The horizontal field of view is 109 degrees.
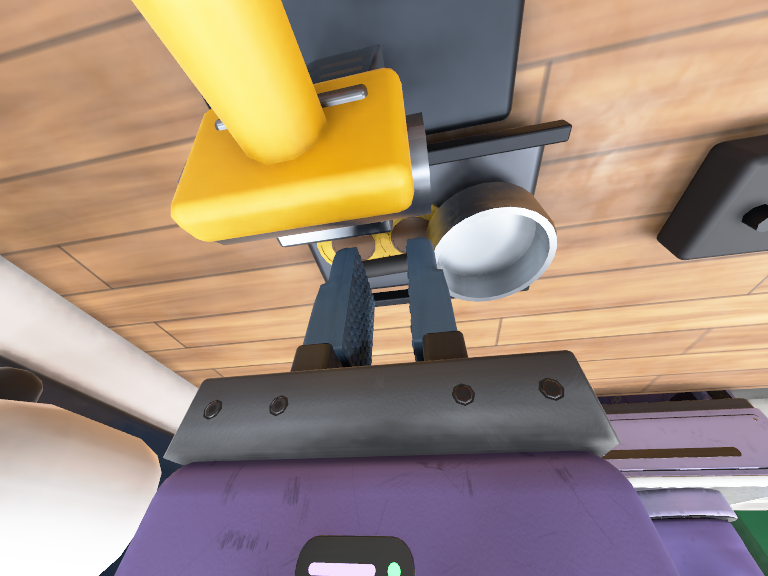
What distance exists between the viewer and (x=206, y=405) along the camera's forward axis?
0.07 m

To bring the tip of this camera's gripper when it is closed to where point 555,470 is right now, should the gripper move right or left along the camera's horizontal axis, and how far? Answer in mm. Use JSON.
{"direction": "right", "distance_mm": 27}

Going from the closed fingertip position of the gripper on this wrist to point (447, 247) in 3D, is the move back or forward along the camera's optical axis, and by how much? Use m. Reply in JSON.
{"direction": "forward", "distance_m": 0.138}

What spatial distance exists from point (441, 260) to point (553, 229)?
0.330 ft

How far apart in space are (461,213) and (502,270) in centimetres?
10.5

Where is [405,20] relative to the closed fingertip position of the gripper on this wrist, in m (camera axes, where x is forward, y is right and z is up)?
(0.048, 0.012, 0.168)

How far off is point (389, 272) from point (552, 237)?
140mm

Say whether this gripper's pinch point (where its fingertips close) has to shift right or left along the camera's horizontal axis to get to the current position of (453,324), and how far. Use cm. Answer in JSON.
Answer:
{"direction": "right", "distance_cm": 1.8}

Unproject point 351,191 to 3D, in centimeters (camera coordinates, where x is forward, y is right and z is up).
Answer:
(6.9, -0.8, 2.4)

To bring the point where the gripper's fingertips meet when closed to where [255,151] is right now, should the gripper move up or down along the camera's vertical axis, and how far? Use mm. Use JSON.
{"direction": "up", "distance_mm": 29}

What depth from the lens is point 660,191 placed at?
0.28 m

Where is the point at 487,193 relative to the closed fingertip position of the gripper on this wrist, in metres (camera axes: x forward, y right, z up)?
(0.086, 0.080, 0.068)

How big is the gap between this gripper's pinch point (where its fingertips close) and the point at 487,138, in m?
0.15

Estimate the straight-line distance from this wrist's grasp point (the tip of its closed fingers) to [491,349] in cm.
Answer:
43.1

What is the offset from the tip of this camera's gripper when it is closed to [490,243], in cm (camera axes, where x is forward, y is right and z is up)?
(13.4, 10.1, 3.7)

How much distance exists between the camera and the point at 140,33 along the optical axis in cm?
20.4

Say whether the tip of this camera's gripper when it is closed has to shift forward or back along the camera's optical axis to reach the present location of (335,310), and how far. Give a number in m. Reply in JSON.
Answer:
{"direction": "back", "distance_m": 0.038}

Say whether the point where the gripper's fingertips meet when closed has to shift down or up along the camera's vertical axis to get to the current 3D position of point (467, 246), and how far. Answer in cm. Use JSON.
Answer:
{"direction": "up", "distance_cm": 3.4}

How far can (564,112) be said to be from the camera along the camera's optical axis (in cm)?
23.5

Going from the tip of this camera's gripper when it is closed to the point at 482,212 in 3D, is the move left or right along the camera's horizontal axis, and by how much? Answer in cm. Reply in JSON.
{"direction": "right", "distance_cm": 7.2}
